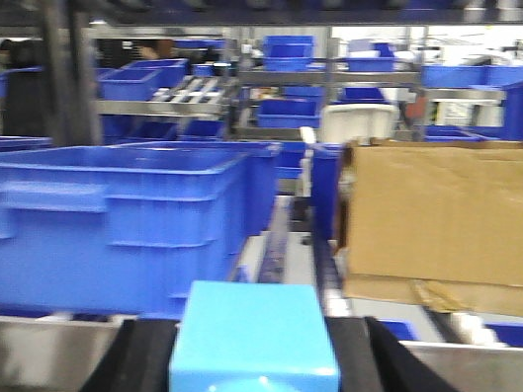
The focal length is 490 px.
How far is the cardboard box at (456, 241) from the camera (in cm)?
53.2
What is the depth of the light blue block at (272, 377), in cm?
8.8
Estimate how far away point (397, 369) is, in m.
0.092
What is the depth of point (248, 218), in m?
0.819
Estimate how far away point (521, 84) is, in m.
1.044
